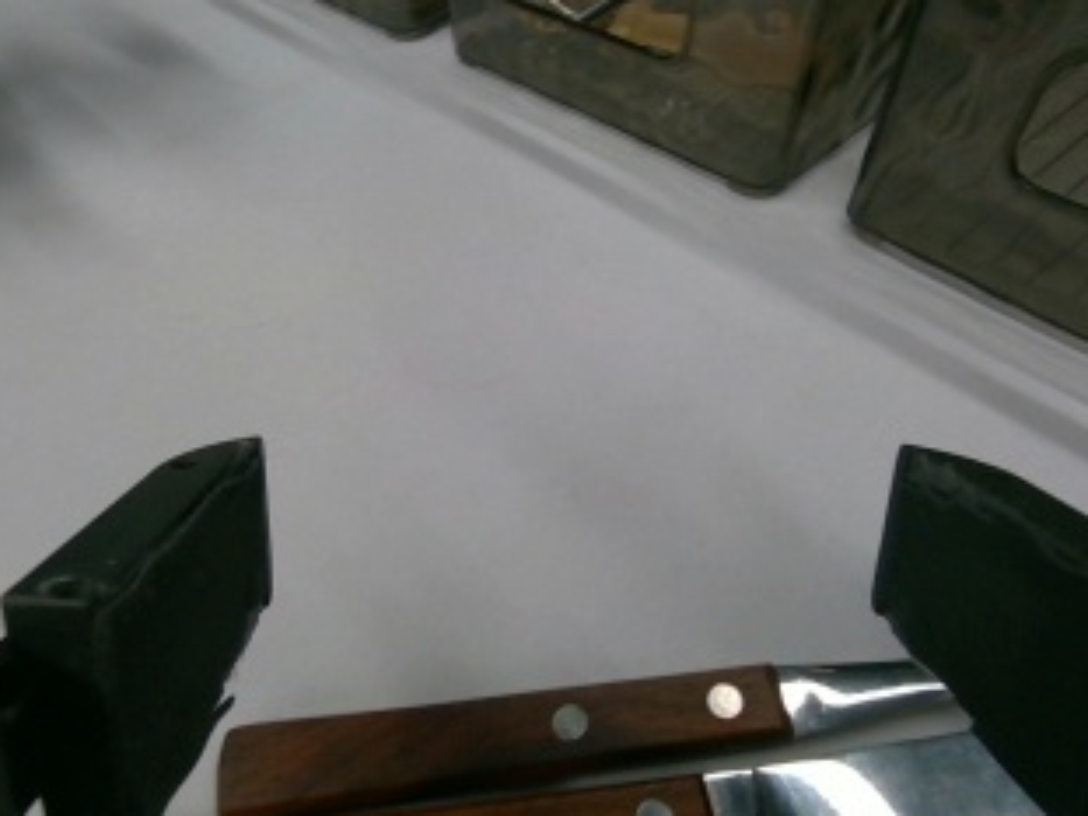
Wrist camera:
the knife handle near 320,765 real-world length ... 10 cm.
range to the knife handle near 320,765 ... 13 cm.
